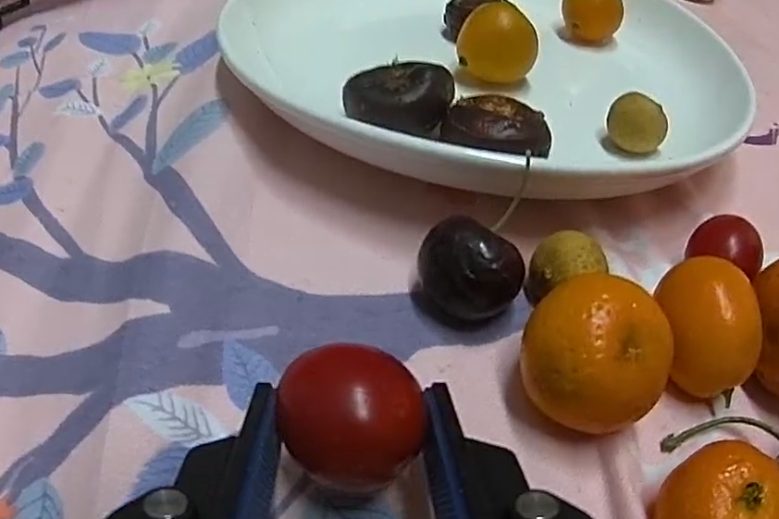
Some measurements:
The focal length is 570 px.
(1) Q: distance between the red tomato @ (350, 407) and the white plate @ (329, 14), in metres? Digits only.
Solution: 0.250
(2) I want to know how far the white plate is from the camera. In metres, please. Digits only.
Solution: 0.296
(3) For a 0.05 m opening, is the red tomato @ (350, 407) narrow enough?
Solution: yep
